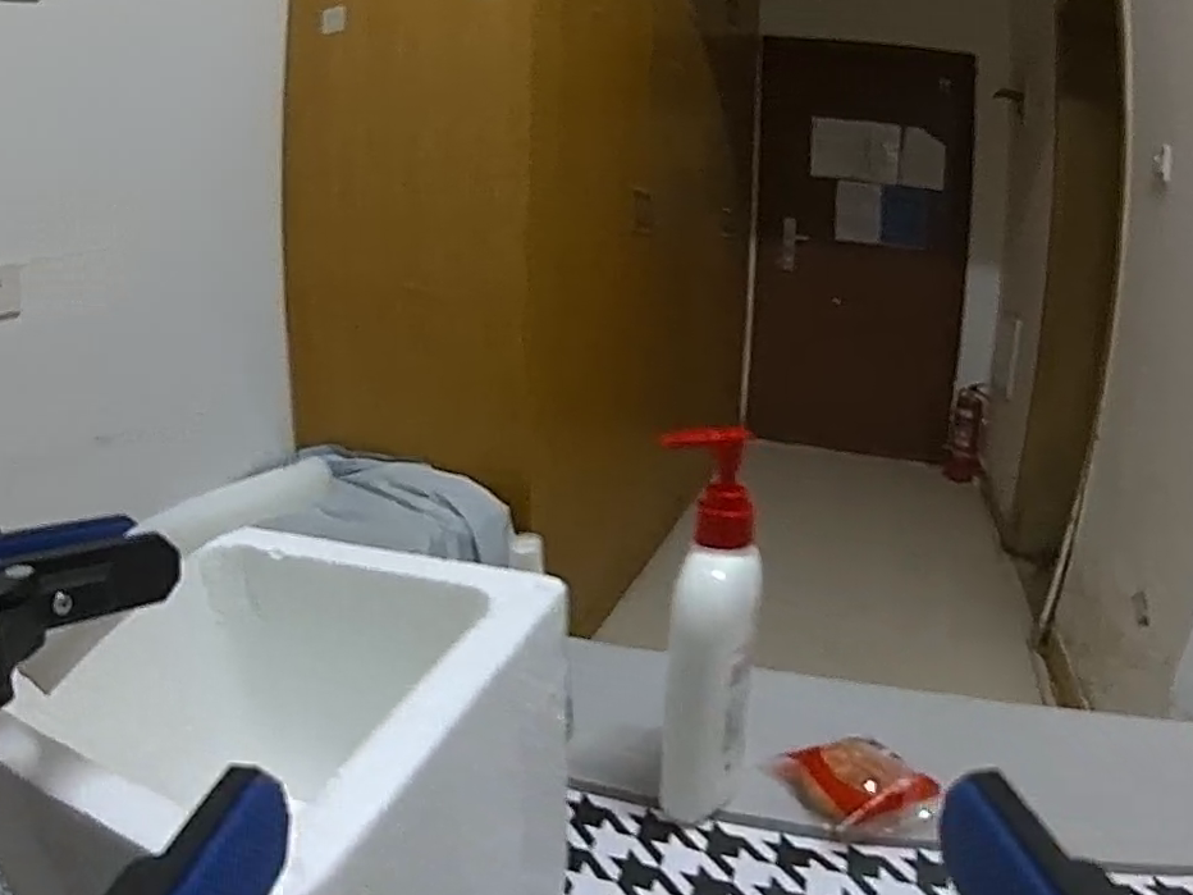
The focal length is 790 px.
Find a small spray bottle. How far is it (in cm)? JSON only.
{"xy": [713, 616], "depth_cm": 34.6}
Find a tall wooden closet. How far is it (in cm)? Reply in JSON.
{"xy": [521, 170], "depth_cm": 129.1}
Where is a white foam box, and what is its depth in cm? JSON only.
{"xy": [273, 616], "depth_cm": 32.0}
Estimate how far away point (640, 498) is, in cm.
233.6
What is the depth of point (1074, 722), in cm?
45.6
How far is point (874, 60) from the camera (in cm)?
302.3
